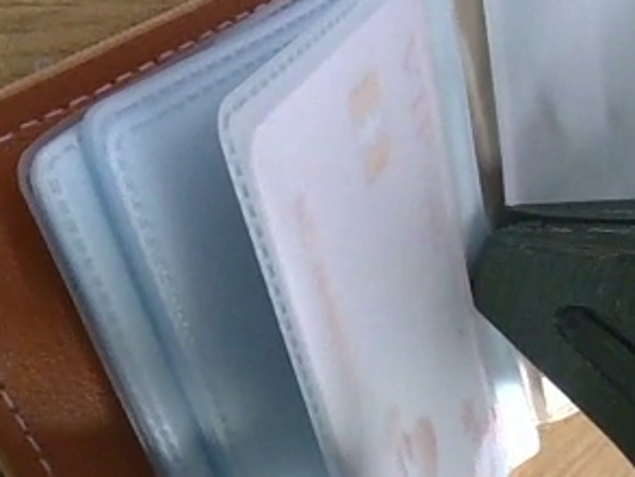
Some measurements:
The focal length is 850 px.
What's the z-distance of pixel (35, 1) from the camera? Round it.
3 inches.
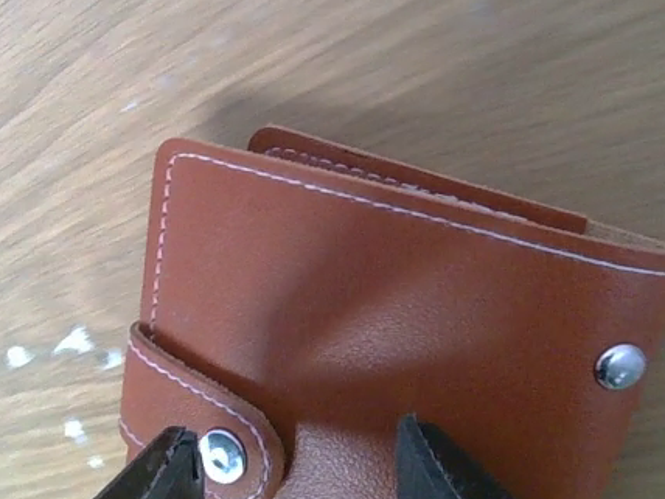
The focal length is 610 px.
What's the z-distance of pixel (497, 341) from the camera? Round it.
3 inches.
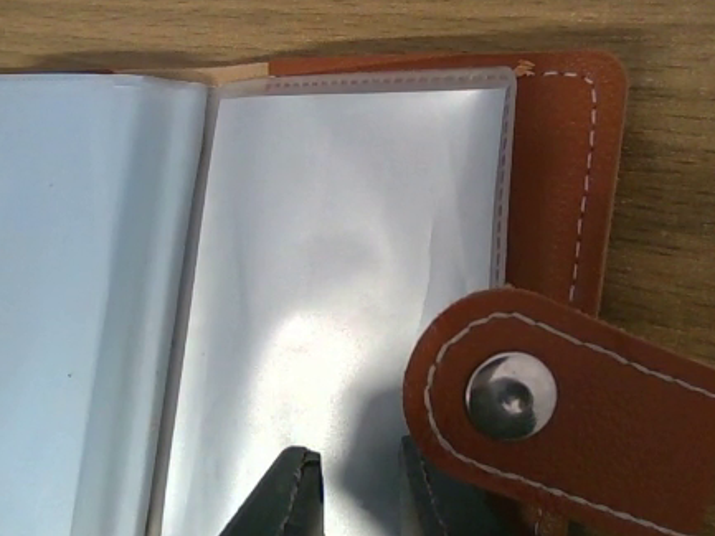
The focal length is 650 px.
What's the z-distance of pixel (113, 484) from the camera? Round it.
5 inches.
